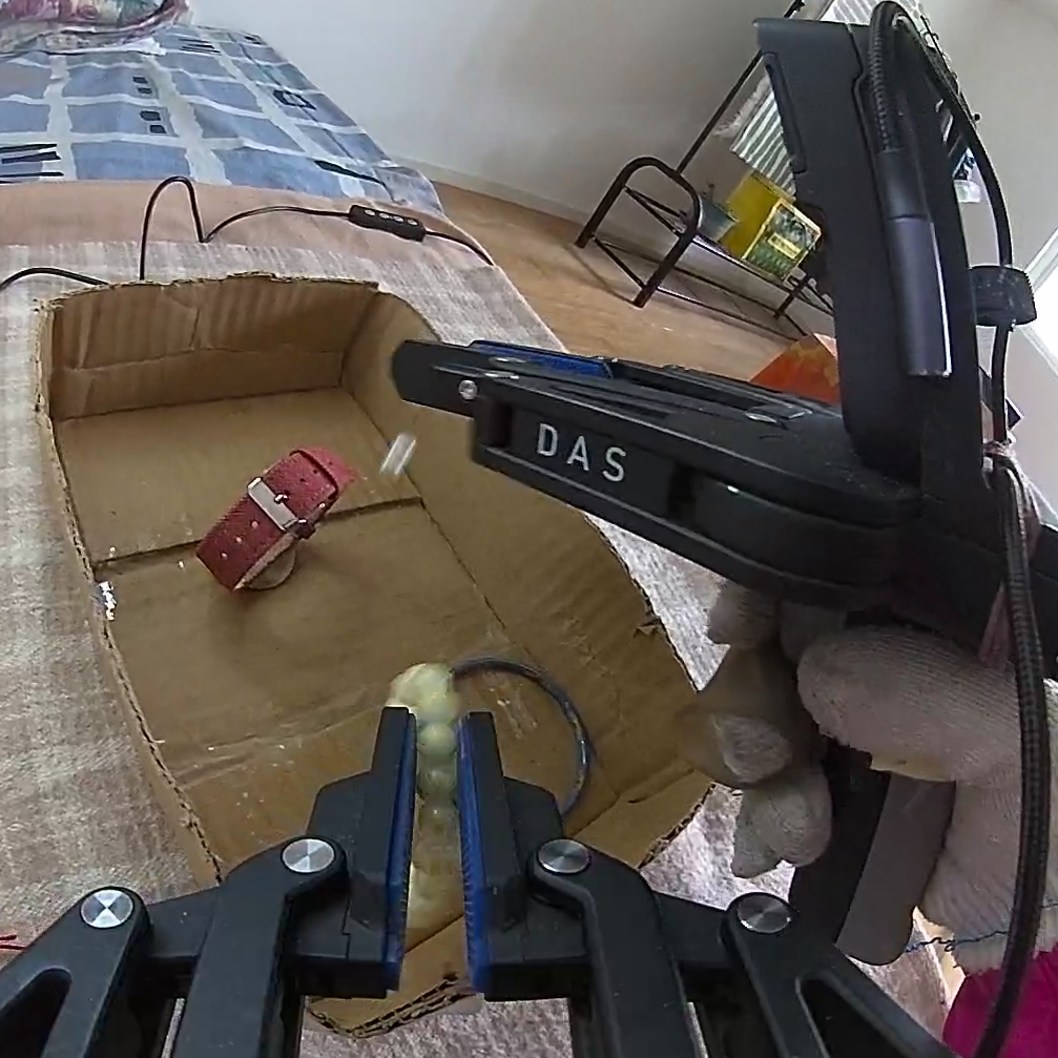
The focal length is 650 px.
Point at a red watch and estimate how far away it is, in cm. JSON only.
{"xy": [246, 550], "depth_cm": 19.6}
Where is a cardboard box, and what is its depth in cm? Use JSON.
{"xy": [169, 393], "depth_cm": 26.6}
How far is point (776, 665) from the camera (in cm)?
11.9
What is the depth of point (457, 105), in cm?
145.0
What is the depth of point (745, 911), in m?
0.06
